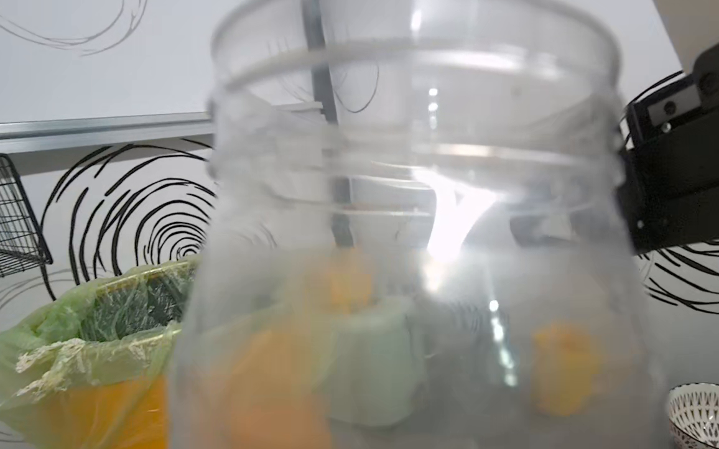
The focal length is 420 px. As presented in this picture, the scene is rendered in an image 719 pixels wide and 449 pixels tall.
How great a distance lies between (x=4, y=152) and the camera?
1.697 ft

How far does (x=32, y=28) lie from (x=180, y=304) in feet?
1.089

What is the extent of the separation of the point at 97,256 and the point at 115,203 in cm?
6.9

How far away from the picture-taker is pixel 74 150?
1.951ft

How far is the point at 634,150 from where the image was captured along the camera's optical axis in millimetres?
178

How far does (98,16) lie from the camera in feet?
2.008

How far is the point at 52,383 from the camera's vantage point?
12.08 inches

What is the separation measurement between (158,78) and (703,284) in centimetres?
81.4

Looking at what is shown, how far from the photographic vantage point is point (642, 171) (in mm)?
176

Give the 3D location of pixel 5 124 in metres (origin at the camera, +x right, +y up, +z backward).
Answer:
(-0.364, 0.093, -0.521)

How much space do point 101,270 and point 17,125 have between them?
0.180m

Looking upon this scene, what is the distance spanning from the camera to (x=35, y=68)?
0.561 metres

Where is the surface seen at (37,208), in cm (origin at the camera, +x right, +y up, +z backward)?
(-37.2, 1.2, -56.6)

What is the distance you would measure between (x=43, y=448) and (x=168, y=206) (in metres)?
0.383

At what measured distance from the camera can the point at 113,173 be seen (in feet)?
2.056

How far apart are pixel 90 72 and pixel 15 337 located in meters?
0.373

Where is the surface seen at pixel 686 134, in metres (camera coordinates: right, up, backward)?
(0.133, 0.035, -0.155)

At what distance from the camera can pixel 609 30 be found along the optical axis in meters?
0.534
